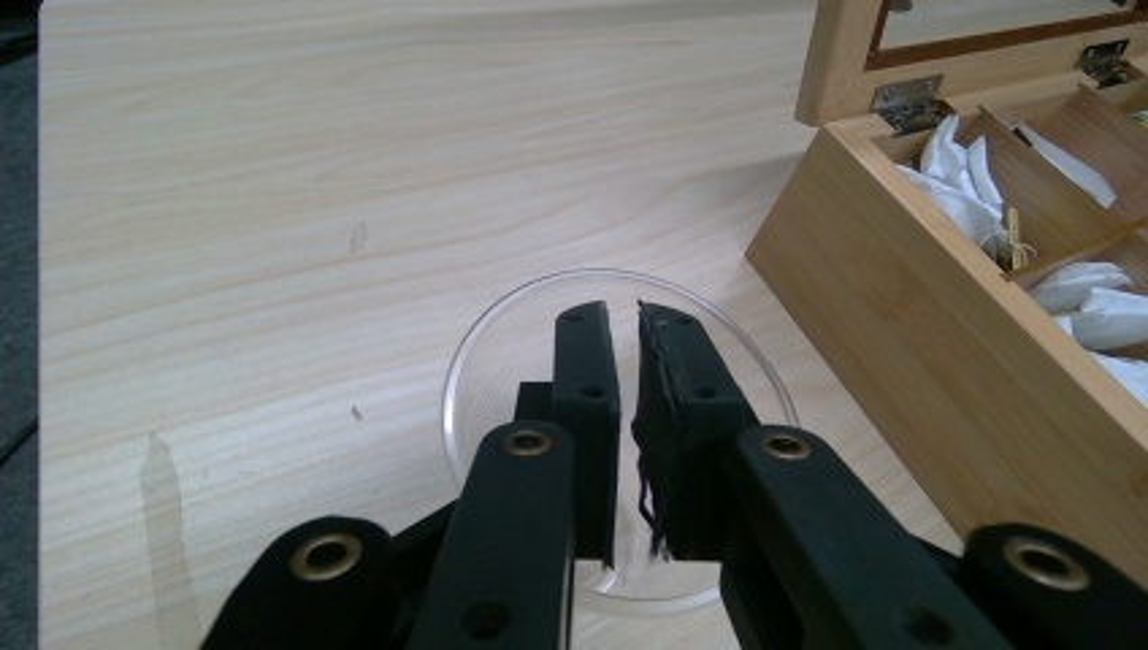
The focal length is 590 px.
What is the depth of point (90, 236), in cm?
22.9
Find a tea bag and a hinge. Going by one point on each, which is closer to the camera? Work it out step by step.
Tea bag: pixel (1111, 323), depth ≈ 19.2 cm
Hinge: pixel (905, 101), depth ≈ 23.3 cm
Comparison: 19.2 < 23.3
Closer to the camera: tea bag
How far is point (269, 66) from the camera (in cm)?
30.3
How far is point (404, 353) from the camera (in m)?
0.220
